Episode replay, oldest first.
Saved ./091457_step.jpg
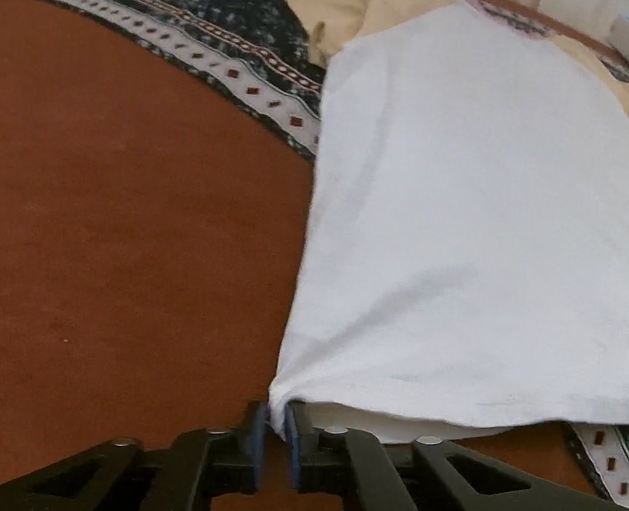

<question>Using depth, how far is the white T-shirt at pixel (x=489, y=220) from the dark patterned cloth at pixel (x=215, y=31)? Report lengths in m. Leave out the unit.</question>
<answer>0.246</answer>
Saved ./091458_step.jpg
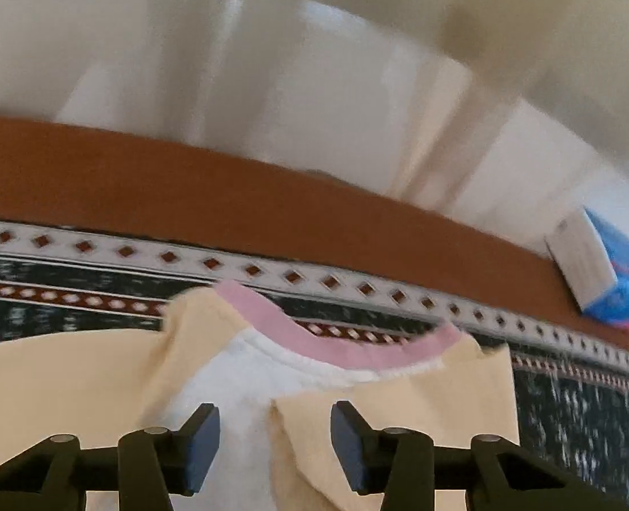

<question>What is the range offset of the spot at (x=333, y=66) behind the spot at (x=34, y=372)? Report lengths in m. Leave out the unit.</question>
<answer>0.102</answer>
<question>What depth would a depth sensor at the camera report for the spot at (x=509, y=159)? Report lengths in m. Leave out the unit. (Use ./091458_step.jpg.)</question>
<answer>0.313</answer>
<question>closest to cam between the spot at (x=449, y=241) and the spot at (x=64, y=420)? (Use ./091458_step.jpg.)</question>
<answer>spot at (x=64, y=420)</answer>
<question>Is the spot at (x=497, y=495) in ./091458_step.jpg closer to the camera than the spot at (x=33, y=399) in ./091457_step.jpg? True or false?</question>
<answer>true</answer>
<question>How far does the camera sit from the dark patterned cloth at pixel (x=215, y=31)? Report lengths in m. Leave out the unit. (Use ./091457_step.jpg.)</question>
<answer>0.303</answer>
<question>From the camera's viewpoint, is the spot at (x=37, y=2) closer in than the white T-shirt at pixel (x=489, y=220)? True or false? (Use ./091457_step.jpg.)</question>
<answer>false</answer>
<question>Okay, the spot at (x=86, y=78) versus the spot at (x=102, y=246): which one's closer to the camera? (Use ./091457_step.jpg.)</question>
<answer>spot at (x=102, y=246)</answer>
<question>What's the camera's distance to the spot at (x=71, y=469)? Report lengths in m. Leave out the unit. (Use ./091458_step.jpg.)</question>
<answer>0.069</answer>
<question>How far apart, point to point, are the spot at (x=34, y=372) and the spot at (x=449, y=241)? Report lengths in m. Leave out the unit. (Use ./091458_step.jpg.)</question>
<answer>0.287</answer>
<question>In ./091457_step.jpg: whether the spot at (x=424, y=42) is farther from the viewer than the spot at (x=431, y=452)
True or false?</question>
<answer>true</answer>
